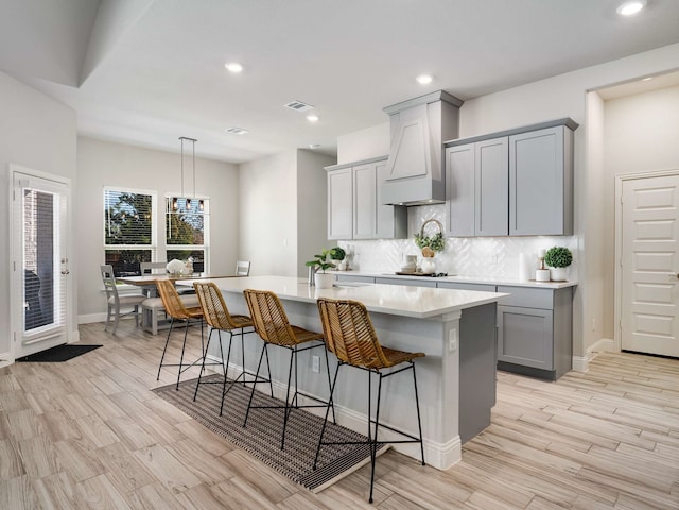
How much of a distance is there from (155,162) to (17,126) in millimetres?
3132

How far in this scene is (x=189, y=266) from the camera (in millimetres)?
6898

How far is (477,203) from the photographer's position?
4613 millimetres

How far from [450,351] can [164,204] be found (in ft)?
22.7

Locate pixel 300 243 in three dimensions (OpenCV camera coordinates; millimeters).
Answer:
(-704, -202, 7539)

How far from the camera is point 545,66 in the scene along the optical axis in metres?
4.08

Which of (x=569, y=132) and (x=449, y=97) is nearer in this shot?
(x=569, y=132)

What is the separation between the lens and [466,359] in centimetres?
259

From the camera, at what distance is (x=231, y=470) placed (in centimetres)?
235

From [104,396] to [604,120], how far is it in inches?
235

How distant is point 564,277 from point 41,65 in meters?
5.89

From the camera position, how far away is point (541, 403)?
334 cm

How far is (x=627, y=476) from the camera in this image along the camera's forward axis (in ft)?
7.47

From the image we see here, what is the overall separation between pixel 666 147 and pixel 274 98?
175 inches

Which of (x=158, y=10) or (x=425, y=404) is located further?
(x=158, y=10)

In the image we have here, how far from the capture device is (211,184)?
27.9 feet

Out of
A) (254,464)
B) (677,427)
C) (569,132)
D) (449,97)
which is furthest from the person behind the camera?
(449,97)

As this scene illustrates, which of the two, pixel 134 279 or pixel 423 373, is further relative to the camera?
pixel 134 279

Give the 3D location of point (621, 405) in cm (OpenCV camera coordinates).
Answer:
(223, 119, 328)

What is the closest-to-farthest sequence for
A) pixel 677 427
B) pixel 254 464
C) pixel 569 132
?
pixel 254 464 → pixel 677 427 → pixel 569 132

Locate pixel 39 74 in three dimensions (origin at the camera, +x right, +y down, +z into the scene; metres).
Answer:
(-3.21, -1.93, 4.45)

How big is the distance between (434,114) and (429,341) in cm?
328

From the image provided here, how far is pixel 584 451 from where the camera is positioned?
256cm
